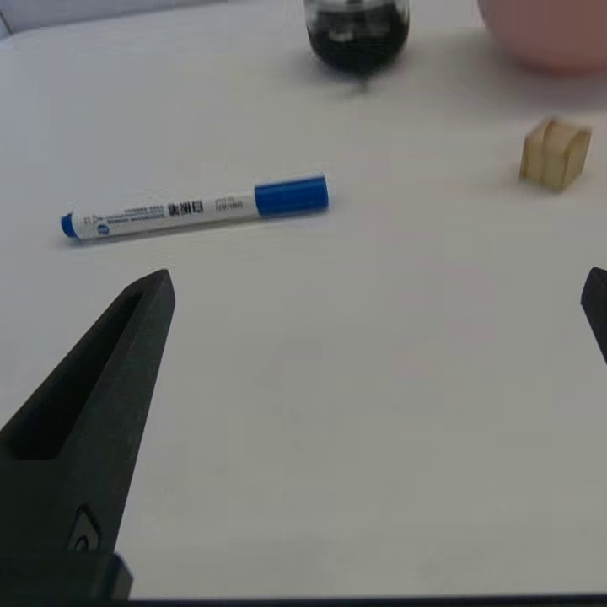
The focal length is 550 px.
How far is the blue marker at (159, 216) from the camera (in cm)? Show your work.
True size ≈ 14.4 cm
Opposite edges: (63, 231), (327, 192)
Size in pixels = √((327 − 63)² + (231 − 192)²) = 267 px
Depth = focal length × true size ÷ size in pixels = 550 × 14.4 ÷ 267 = 29.7 cm
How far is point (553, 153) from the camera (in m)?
0.271
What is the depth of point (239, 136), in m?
0.361
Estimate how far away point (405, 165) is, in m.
0.316
